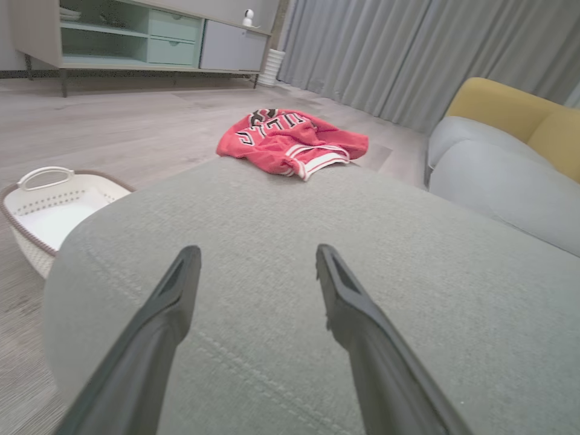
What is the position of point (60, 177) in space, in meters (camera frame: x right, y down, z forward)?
(-0.520, -0.092, 0.614)

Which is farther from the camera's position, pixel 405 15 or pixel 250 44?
pixel 405 15

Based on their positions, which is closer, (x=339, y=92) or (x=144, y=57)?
(x=144, y=57)

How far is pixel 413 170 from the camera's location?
2094mm

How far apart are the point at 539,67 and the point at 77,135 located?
394.2 cm

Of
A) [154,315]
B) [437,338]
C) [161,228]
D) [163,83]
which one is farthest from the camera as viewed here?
[163,83]

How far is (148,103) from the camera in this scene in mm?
1681

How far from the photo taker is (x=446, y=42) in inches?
127.88

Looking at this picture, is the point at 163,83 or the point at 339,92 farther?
the point at 339,92

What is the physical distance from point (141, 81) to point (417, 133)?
112.77 inches

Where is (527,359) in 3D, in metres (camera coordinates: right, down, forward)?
(0.188, 0.112, 0.242)

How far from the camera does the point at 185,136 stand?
4.612ft

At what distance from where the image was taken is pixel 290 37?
3.785 meters

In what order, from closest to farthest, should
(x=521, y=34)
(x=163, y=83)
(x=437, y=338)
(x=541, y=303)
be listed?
(x=437, y=338) → (x=541, y=303) → (x=163, y=83) → (x=521, y=34)

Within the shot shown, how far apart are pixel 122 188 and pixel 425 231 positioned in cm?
61.2

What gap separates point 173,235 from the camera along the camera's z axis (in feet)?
0.845

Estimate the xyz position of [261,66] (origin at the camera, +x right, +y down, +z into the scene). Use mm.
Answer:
(-280, -1485, 2946)

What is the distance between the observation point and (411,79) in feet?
11.387

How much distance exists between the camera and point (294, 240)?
11.35 inches

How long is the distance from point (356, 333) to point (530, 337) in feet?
0.897

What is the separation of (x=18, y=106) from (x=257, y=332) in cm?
161.5

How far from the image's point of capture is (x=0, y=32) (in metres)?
1.287

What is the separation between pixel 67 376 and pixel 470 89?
10.183ft
